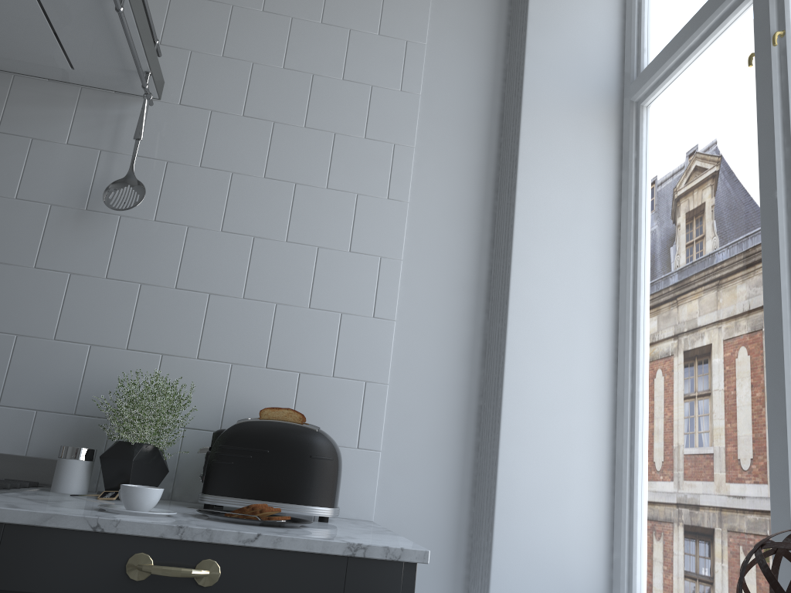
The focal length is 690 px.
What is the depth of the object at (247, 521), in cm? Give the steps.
Edges: (200, 514), (310, 524)
True size ≈ 19.9 cm
Size in the image = √((310 − 200)² + (524 − 514)²) = 110 px
Distance from the camera = focal length × true size ÷ size in the image = 690 × 19.9 ÷ 110 = 124.8 cm
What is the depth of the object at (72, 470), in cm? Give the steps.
Edges: (77, 447), (69, 494)
True size ≈ 10.3 cm
Size in the image = √((77 − 69)² + (494 − 447)²) = 48 px
Distance from the camera = focal length × true size ÷ size in the image = 690 × 10.3 ÷ 48 = 148.1 cm
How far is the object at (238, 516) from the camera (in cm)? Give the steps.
Edges: (197, 512), (290, 519)
True size ≈ 16.1 cm
Size in the image = √((290 − 197)² + (519 − 512)²) = 93 px
Distance from the camera = focal length × true size ÷ size in the image = 690 × 16.1 ÷ 93 = 119.5 cm
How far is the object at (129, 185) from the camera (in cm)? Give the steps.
Edges: (149, 99), (105, 203)
True size ≈ 27.8 cm
Size in the image = √((149 − 105)² + (203 − 99)²) = 113 px
Distance from the camera = focal length × true size ÷ size in the image = 690 × 27.8 ÷ 113 = 169.8 cm
